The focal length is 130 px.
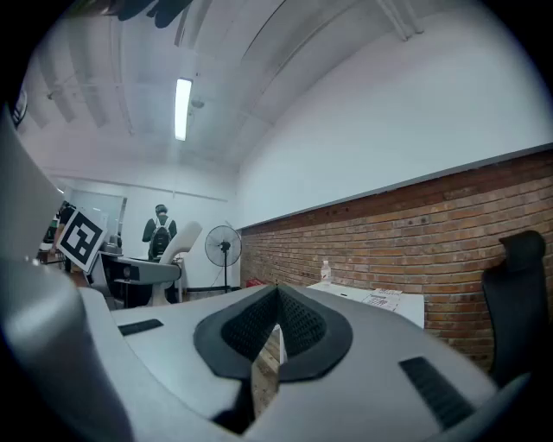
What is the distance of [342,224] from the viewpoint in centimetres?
102.3

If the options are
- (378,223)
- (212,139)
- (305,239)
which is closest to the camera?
(378,223)

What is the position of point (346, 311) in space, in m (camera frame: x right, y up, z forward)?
(0.043, -0.057, 0.066)

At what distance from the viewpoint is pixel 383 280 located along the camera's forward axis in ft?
2.270

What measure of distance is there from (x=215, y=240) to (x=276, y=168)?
75.34 inches

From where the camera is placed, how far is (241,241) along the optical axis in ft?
9.863

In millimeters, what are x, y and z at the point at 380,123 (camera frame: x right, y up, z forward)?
(717, 674, 643)

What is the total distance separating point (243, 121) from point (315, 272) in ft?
8.433

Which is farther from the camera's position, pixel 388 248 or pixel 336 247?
pixel 336 247

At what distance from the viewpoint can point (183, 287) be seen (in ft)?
7.409

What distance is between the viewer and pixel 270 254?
1.901 meters

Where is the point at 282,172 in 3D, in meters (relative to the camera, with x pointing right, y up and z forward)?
(0.056, 0.612, 1.598)

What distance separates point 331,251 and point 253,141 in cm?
253.5

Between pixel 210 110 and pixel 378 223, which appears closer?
pixel 378 223

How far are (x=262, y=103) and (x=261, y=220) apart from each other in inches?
72.16

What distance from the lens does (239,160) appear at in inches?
120.89

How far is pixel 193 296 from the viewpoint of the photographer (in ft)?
7.122

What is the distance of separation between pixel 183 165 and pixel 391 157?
12.284 ft

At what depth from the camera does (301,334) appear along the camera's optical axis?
0.073 meters

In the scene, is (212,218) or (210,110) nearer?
(210,110)

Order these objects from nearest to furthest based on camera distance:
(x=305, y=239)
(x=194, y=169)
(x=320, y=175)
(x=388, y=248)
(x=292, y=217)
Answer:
1. (x=388, y=248)
2. (x=320, y=175)
3. (x=305, y=239)
4. (x=292, y=217)
5. (x=194, y=169)

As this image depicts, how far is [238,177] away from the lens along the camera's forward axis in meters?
3.314

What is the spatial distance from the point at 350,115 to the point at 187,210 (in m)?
3.252
